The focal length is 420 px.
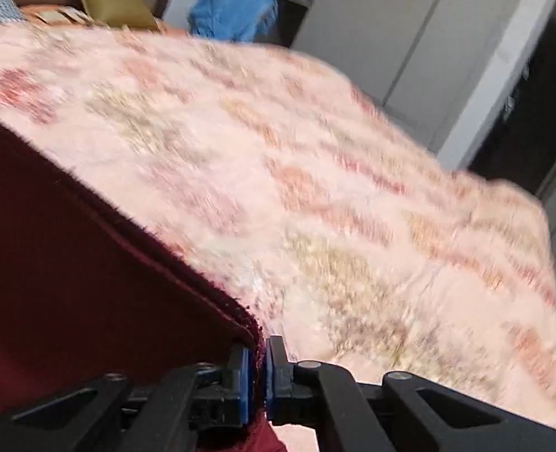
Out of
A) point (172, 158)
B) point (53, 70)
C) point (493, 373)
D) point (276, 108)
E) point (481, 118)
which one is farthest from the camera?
point (481, 118)

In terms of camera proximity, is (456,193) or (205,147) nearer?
(205,147)

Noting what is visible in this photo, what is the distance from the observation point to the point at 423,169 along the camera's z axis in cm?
124.2

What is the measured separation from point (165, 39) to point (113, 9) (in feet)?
1.563

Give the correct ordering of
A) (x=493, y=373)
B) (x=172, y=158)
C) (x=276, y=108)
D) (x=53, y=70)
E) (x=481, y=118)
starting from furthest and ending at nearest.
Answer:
(x=481, y=118)
(x=276, y=108)
(x=53, y=70)
(x=172, y=158)
(x=493, y=373)

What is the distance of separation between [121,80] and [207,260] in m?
0.579

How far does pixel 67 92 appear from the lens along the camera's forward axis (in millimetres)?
668

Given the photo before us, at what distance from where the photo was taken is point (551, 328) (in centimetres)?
64.3

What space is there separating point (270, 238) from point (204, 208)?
0.310ft

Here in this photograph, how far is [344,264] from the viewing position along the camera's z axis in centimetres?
56.2

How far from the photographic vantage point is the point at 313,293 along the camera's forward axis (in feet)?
1.575

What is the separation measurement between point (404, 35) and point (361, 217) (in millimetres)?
2277

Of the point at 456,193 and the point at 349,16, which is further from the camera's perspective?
the point at 349,16

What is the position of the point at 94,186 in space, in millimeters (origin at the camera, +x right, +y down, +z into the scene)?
(-230, -52, 489)

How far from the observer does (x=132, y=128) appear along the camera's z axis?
646 millimetres

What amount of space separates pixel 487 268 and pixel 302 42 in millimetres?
2541

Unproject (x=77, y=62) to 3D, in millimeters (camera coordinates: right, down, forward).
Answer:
(-448, -379, 820)

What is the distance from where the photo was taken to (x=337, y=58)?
8.999 feet

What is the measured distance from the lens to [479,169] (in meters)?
3.269

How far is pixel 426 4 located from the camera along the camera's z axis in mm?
2357

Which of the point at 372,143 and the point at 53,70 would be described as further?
the point at 372,143

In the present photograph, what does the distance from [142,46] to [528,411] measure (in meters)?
1.296

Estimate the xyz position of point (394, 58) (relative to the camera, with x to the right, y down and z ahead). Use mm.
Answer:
(786, -1127, 2564)
